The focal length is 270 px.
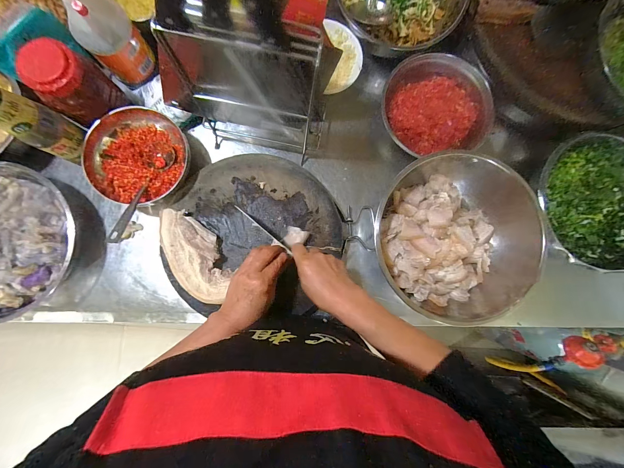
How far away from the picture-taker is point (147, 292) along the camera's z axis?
51.5cm

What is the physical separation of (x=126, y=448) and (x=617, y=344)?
1.072 meters

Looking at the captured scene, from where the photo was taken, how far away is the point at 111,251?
20.38 inches

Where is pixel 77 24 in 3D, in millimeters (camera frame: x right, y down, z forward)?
(-341, -305, 399)

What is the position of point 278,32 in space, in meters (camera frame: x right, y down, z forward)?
(-0.035, -0.211, 0.287)

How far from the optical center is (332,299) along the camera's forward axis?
14.56 inches

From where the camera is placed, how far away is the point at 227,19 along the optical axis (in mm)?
281

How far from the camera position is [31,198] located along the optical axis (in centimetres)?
47.4

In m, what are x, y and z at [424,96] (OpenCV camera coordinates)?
(0.221, -0.270, 0.540)

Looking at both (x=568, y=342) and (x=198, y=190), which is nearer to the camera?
(x=198, y=190)

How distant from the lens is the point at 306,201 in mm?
515

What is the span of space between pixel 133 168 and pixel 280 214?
27.8 centimetres

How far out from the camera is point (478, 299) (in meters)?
0.530

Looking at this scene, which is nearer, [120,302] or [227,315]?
[227,315]

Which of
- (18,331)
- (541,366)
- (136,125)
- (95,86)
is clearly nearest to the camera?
(95,86)

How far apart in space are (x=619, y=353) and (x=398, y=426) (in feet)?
3.150

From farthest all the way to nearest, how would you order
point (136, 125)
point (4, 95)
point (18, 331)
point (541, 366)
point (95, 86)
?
1. point (18, 331)
2. point (541, 366)
3. point (136, 125)
4. point (95, 86)
5. point (4, 95)

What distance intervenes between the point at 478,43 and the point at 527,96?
5.45 inches

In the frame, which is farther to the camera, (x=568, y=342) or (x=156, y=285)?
(x=568, y=342)

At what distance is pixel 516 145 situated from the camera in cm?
55.5

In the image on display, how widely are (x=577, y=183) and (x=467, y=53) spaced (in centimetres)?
31.8

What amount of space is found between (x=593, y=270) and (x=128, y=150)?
0.846 m

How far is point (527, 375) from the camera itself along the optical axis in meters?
1.158
